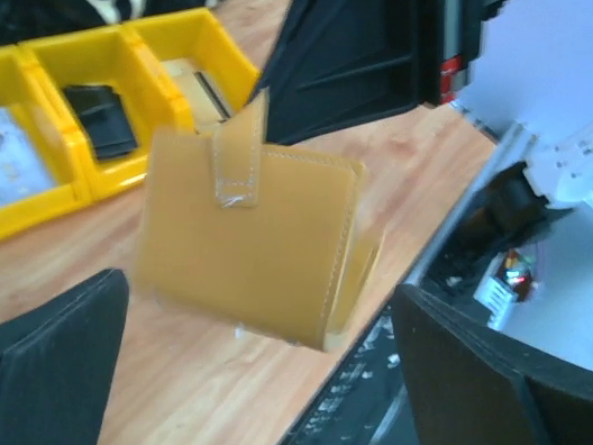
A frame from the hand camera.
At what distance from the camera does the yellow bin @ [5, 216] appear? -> 43.1cm or so.
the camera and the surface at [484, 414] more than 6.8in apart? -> no
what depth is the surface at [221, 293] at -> That's 20.5cm.
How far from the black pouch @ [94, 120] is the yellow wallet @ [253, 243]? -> It's about 42.6cm.
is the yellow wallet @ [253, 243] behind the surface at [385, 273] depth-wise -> no
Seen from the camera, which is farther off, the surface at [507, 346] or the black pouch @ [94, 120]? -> That's the black pouch @ [94, 120].
